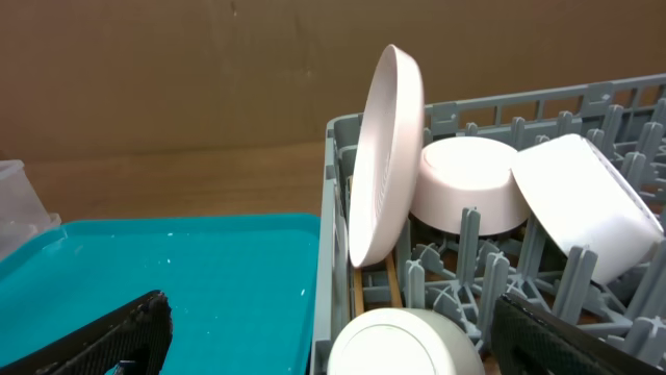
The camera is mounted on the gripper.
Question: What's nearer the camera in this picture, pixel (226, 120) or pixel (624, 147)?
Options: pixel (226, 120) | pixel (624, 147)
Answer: pixel (624, 147)

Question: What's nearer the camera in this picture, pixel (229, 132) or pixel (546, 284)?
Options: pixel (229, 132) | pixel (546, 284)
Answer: pixel (546, 284)

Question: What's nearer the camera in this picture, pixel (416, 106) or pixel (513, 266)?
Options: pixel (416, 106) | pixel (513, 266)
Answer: pixel (416, 106)

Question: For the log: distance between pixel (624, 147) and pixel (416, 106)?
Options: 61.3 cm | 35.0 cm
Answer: 35.0 cm

